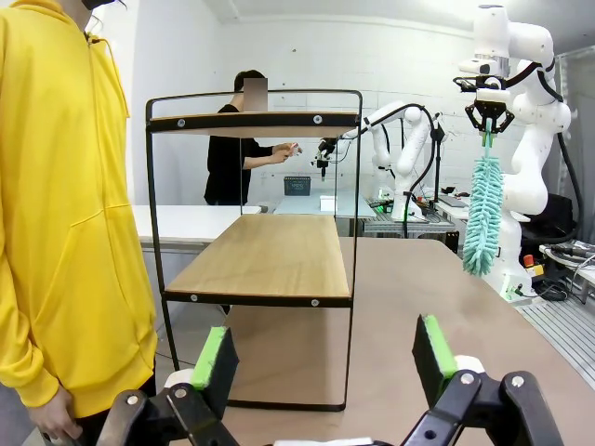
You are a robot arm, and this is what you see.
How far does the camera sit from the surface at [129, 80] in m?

1.57 m

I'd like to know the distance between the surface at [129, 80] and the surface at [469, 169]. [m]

3.48 m

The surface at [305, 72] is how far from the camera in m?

3.27 m

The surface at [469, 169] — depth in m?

3.49 m

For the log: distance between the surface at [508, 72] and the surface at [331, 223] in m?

0.52 m

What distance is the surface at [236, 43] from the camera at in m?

3.17 m

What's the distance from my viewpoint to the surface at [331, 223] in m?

0.63 m

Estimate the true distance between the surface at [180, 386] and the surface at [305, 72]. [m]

3.66 m

